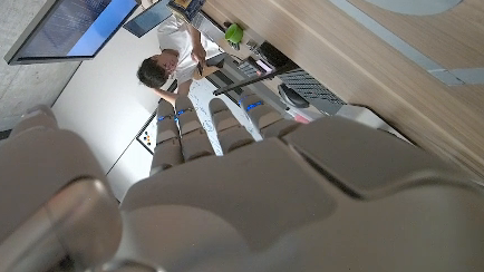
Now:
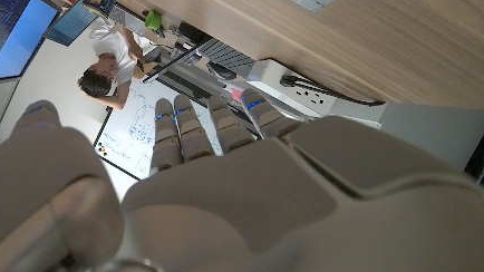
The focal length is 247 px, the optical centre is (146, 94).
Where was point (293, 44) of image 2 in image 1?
[404, 103]
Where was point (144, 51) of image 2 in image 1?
[208, 55]
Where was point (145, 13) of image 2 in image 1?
[227, 25]
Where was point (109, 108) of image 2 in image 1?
[162, 101]
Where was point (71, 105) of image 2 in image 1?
[126, 90]
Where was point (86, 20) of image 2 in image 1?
[162, 17]
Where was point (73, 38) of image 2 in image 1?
[145, 31]
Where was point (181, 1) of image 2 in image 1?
[279, 30]
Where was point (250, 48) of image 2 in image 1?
[342, 89]
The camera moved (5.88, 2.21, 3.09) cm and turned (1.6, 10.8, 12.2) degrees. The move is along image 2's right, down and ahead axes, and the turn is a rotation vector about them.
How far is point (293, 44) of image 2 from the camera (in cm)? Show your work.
Match in image 1: (404, 103)
Lens distortion: small
Without the rotation = (404, 103) rotated by (-1.6, -10.8, -12.2) degrees = (319, 66)
Shift in x = 319 - 293 = 26 px
Pixels from centre = 319 - 146 = 173 px
Depth = (focal length · move right - pixels from centre · move ahead) / shift = (247 · 5.88 - 173 · 3.09) / 26 = (1452.36 - 534.57) / 26 = 917.79 / 26 = 35.3 cm
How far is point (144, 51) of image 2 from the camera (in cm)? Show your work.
Match in image 1: (208, 55)
Lens distortion: small
Without the rotation = (208, 55) rotated by (-1.6, -10.8, -12.2) degrees = (152, 56)
Shift in x = 152 - 144 = 8 px, too small to triangulate
Estimated depth ≈ 183.2 cm
